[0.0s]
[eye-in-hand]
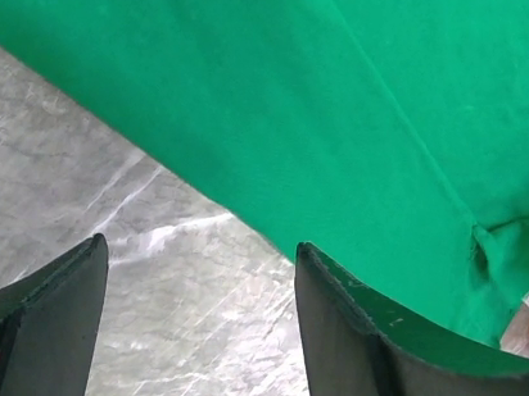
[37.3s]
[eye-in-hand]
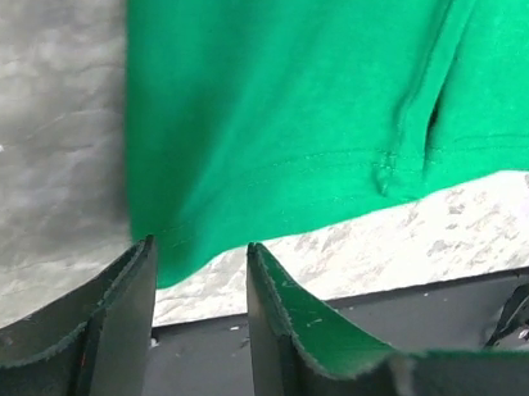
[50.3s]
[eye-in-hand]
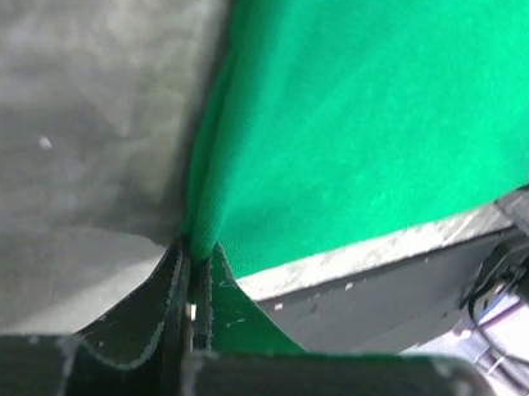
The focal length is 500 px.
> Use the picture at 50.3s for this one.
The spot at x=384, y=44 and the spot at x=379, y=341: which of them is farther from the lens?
the spot at x=379, y=341
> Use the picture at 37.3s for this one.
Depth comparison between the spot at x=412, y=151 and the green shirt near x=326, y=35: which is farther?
the spot at x=412, y=151
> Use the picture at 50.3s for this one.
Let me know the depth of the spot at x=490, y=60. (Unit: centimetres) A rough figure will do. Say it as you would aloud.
twenty centimetres
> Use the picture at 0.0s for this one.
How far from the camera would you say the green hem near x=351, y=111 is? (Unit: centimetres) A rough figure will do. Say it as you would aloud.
twenty-seven centimetres
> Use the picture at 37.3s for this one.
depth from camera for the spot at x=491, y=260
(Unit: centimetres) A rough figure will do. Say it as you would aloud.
thirty-five centimetres
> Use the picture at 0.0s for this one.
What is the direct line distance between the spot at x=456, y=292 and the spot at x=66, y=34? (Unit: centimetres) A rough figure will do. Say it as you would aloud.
thirty-seven centimetres
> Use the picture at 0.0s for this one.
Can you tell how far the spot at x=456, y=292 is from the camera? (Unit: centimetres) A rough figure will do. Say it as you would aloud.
forty-three centimetres
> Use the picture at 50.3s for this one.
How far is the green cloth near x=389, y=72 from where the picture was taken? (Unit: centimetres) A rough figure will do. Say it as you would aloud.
seventeen centimetres
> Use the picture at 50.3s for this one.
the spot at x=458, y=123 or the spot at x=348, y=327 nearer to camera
the spot at x=458, y=123
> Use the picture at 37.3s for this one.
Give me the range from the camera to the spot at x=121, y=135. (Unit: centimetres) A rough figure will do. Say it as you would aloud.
fifteen centimetres
